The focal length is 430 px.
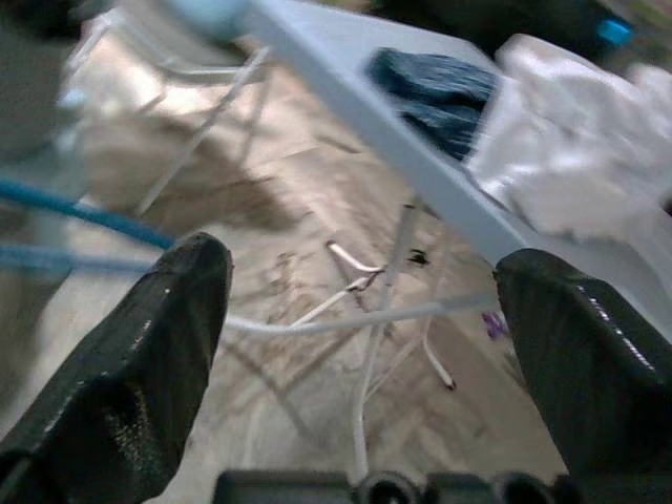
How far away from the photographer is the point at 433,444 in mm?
1123

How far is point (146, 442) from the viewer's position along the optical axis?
2.55 inches

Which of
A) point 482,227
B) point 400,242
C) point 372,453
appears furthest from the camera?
point 372,453

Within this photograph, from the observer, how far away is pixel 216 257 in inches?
3.57

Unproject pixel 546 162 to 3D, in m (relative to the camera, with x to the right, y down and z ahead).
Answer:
(0.219, -0.088, 0.440)

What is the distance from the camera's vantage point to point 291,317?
3.818 feet

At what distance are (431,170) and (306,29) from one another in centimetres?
22.9

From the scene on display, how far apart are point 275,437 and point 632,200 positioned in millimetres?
797

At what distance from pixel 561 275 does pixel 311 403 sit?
1.018 metres

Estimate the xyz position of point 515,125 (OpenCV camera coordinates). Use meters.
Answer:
(0.189, -0.128, 0.448)

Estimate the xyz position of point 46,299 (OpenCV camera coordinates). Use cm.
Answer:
(-59.7, 10.9, 88.3)

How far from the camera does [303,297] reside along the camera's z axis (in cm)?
123.6

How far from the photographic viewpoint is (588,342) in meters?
0.068

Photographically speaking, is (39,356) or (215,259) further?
(39,356)

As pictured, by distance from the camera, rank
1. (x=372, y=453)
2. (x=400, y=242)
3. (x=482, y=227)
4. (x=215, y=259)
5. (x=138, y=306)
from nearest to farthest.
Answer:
(x=138, y=306)
(x=215, y=259)
(x=482, y=227)
(x=400, y=242)
(x=372, y=453)

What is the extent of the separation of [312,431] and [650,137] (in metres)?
0.848

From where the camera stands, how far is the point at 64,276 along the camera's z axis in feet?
3.036

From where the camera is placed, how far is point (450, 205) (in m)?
0.445

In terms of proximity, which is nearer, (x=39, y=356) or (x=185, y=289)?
(x=185, y=289)

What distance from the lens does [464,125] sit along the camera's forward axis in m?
0.455

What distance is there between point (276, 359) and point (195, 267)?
102.2 centimetres

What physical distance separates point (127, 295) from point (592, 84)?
1.693 feet
